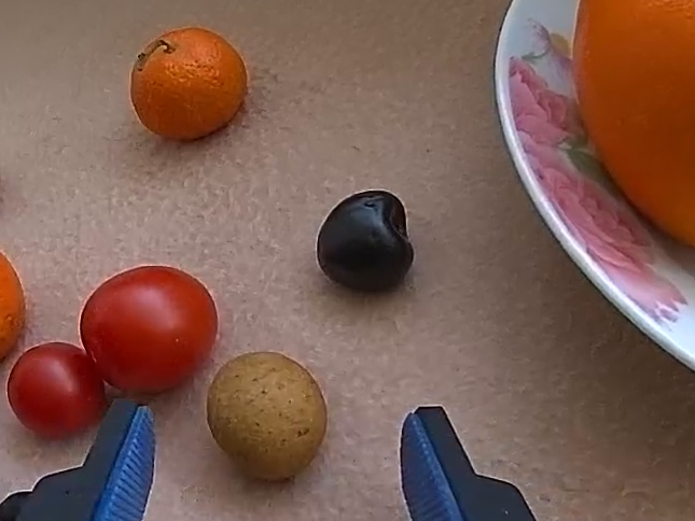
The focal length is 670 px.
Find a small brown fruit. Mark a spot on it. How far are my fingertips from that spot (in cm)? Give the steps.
Where the fingertips would meet: pixel (275, 434), depth ≈ 12.9 cm
Small brown fruit: pixel (263, 400), depth ≈ 13.3 cm
Ahead = object depth − fingertip depth = 13.3 − 12.9 = 0.4 cm
Right of the fingertips ≈ -0.3 cm
Down from the fingertips ≈ -0.6 cm
Straight-line distance = √(ahead² + right² + down²) = √(0.4² + (-0.3)² + (-0.6)²) = 0.8 cm
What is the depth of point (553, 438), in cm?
12.6
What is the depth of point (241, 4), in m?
0.25
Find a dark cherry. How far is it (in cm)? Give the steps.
Location: (364, 250)
Edge pixels: (365, 192), (365, 291)
Apparent size = 291 − 192 = 99 px
True size ≈ 2.4 cm
Depth = focal length × true size ÷ apparent size = 670 × 2.4 ÷ 99 = 16.2 cm
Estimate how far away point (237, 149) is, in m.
0.20
